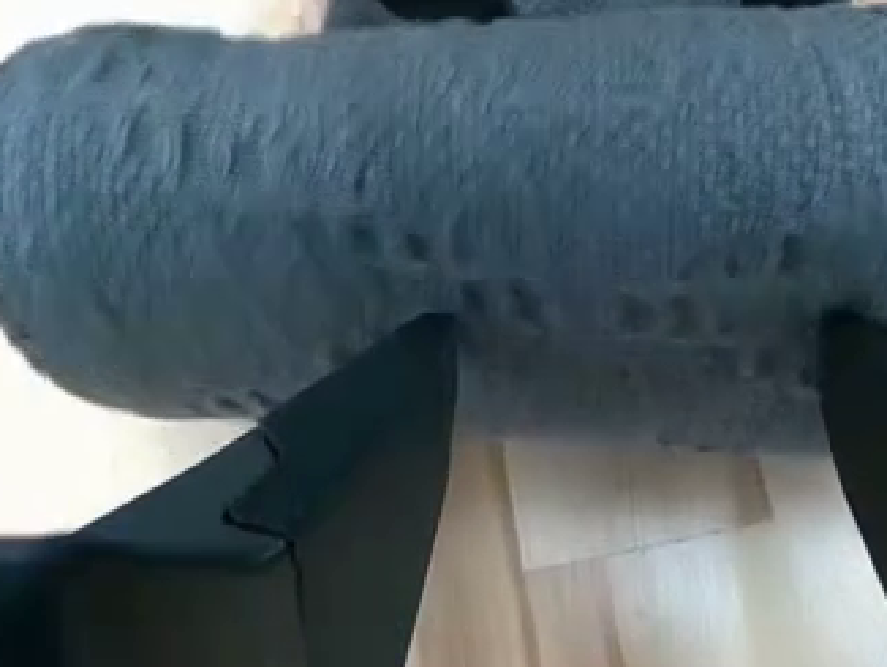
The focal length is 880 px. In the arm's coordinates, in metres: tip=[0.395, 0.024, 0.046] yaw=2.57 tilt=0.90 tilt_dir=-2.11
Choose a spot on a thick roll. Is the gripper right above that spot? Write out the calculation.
Thick roll: pixel (515, 243)
Spot straight below the gripper: (653, 354)
Gap right in the picture: about -0.016 m
Gap up in the picture: about 0.009 m
Picture right, in the arm's axes = (cos(yaw), sin(yaw)) = (cos(2.57), sin(2.57)) = (-0.841, 0.541)
Picture up, in the arm's axes = (-sin(yaw), cos(yaw)) = (-0.541, -0.841)
Move = gap right * picture right + gap up * picture up = -0.016 * (-0.841, 0.541) + 0.009 * (-0.541, -0.841) = (0.009, -0.016) m
Goal = tip + move = (0.395, 0.024) + (0.009, -0.016) = (0.404, 0.008) m
Distance to move = sqrt(0.009^2 + (-0.016)^2) = 0.018 m
Lined up (within 0.02 m)? 0.018 < 0.02, so yes
